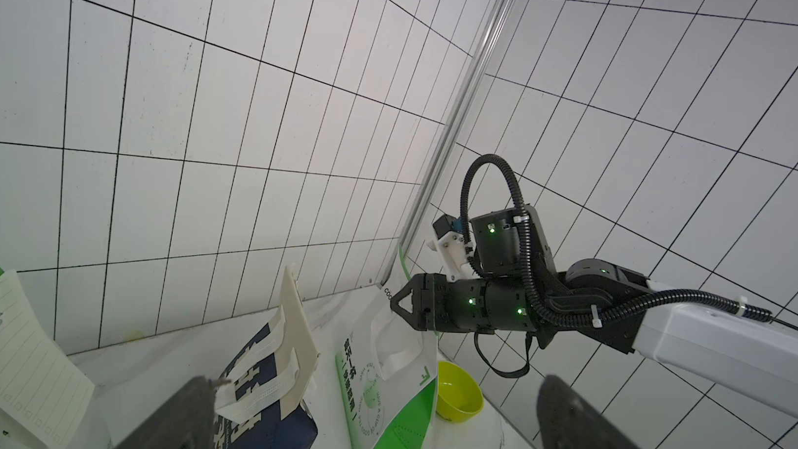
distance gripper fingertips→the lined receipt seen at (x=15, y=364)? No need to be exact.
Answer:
I estimate 0.32 metres.
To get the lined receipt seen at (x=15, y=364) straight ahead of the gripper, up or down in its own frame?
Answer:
It's down.
